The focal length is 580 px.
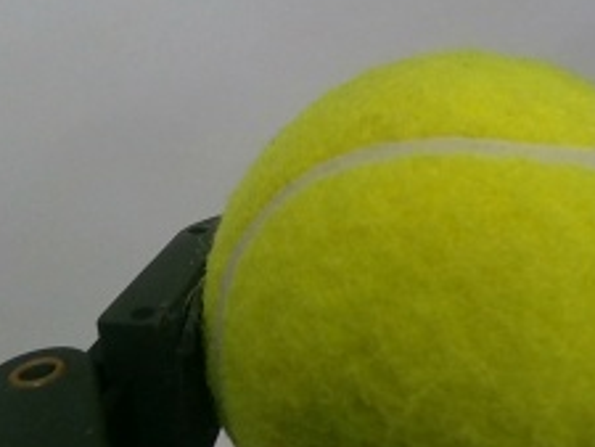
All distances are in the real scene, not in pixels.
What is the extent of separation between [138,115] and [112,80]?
0.066 feet

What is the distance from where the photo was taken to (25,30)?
26.9 centimetres

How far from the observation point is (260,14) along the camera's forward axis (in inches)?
11.83

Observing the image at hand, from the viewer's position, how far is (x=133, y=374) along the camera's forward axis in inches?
2.82

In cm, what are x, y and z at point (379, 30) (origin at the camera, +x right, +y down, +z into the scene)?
(4.5, -10.5, 31.4)

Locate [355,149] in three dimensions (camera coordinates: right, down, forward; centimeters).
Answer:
(0.5, -0.6, 4.6)

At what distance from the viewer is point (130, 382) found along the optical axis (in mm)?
72

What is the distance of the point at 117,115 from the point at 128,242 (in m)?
0.059

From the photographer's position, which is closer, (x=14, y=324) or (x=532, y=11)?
(x=14, y=324)

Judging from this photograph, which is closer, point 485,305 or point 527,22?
point 485,305

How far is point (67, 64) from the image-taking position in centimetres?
26.6

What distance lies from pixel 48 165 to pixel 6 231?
0.102 feet

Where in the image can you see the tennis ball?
(474, 310)

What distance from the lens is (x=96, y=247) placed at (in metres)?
0.234

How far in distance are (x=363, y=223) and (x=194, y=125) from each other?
231 millimetres

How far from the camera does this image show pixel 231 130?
0.879ft

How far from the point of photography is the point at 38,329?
0.217 m
